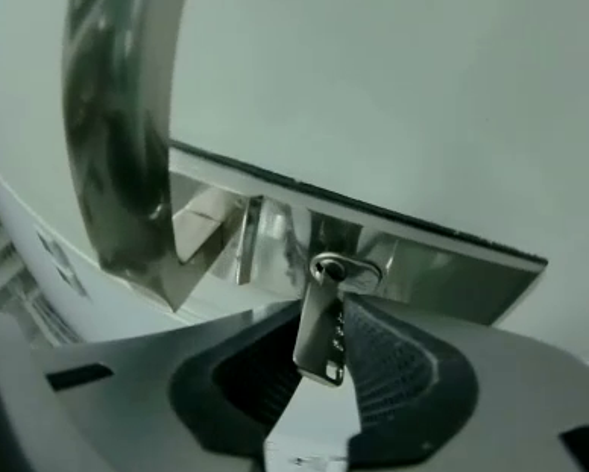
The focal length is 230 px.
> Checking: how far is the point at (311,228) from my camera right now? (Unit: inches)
Approx. 4.8 in
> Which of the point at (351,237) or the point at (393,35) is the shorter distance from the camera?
The point at (393,35)
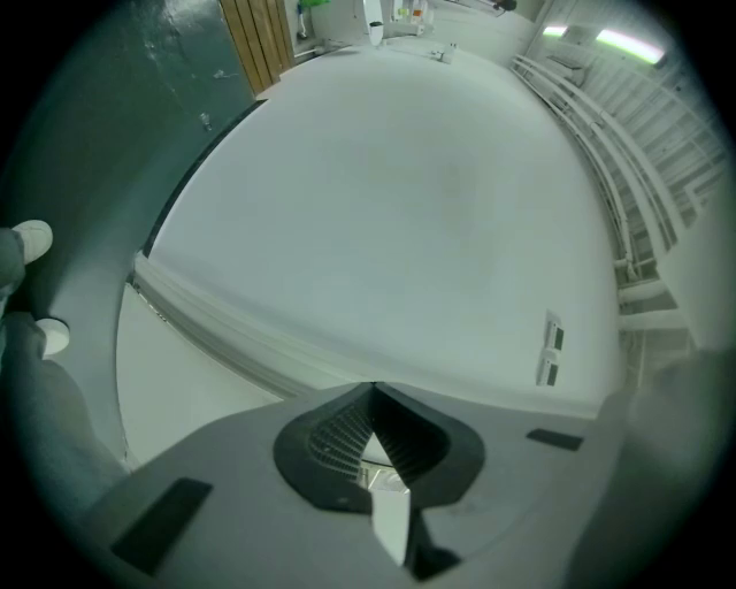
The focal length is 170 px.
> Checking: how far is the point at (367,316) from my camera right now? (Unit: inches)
Approx. 15.1 in
